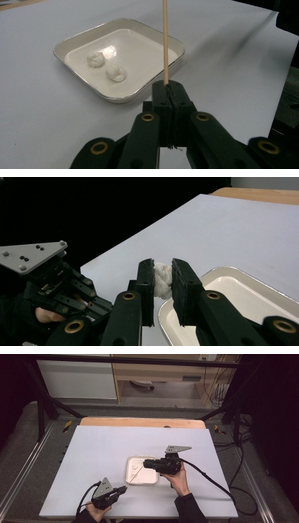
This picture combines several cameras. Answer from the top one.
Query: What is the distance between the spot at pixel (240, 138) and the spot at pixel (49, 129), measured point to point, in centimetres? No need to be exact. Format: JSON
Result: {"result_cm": 19}
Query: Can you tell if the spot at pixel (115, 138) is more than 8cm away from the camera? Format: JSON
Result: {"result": true}
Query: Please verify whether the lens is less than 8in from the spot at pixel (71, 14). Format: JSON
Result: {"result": false}
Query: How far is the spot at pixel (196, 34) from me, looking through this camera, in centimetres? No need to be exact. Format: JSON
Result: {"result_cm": 30}
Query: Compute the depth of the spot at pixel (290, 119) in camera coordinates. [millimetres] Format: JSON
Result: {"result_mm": 923}
